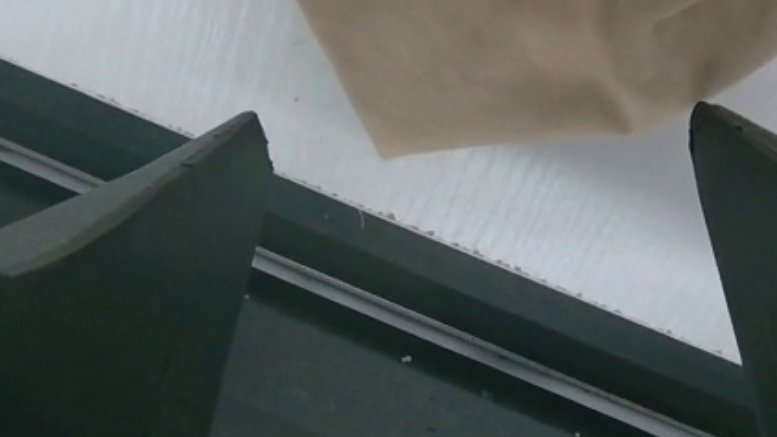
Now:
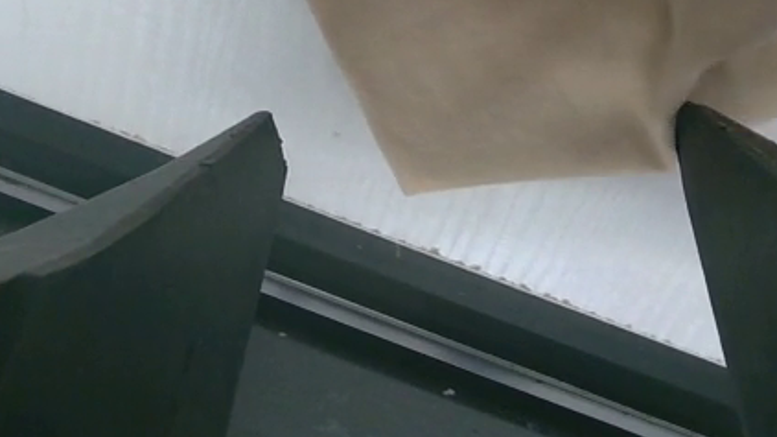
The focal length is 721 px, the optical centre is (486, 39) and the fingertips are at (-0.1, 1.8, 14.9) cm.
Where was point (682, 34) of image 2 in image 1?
out of view
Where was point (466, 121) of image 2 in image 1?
[435, 85]
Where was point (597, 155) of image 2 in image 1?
[562, 118]
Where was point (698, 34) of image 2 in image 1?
out of view
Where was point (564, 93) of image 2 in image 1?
[527, 55]
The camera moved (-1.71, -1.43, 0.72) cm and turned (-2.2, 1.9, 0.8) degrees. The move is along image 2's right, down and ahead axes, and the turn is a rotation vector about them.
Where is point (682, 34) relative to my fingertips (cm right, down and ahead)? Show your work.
Same point in image 1: out of view, so can't triangulate
Estimated depth: about 15.4 cm
Right of the camera = (x - centre x) * depth / focal length = (682 - 486) * 15.4 / 721 = 4.2 cm
Down from the camera = (y - centre y) * depth / focal length = (34 - 39) * 15.4 / 721 = -0.1 cm
Offset = (right, down, depth) - fingertips = (4.2, -0.1, 15.4) - (-0.1, 1.8, 14.9) = (4.3, -1.9, 0.5) cm
Between the fingers? no
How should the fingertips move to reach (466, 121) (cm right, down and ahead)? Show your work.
Same point in image 1: (435, 85)
Lens distortion: small
Corrected for the turn = (435, 85) rotated by (2.2, -1.9, -0.8) degrees = (411, 58)
Shift in y = 58 - 121 = -63 px
Pixels from centre = 58 - 39 = 19 px
Depth = (focal length * move down - pixels from centre * move ahead) / shift = (721 * (-1.43) - 19 * 0.72) / (-63) = (-1031.03 - 13.68) / (-63) = -1044.71 / (-63) = 16.6 cm
Right of the camera = (x - centre x) * depth / focal length = (466 - 486) * 16.6 / 721 = -0.5 cm
Down from the camera = (y - centre y) * depth / focal length = (121 - 39) * 16.6 / 721 = 1.9 cm
Offset = (right, down, depth) - fingertips = (-0.5, 1.9, 16.6) - (-0.1, 1.8, 14.9) = (-0.4, 0.1, 1.7) cm
Between the fingers? maybe
